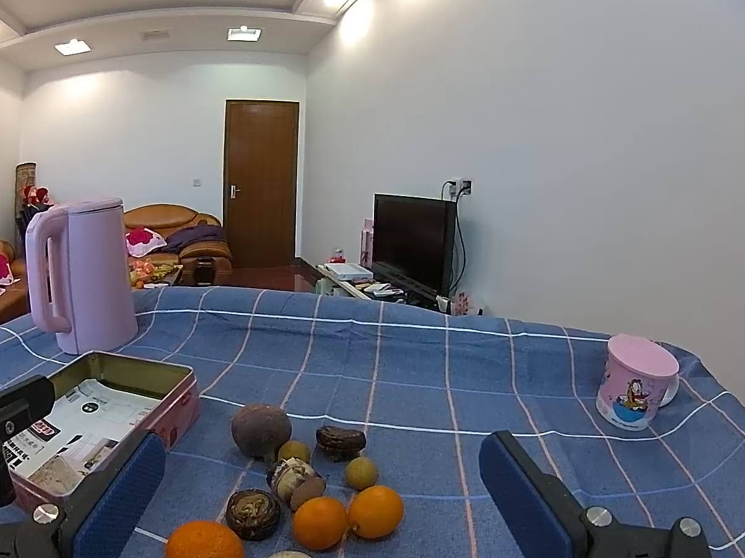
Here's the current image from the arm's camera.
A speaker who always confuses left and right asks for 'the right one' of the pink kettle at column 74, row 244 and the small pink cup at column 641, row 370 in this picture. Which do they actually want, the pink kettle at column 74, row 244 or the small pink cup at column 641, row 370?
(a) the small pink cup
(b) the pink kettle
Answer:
b
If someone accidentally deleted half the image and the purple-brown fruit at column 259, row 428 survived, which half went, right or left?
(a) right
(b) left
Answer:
a
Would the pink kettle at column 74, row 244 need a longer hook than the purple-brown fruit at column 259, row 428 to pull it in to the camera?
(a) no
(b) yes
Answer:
b
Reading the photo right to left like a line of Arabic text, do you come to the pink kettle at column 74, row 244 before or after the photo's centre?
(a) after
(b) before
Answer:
a
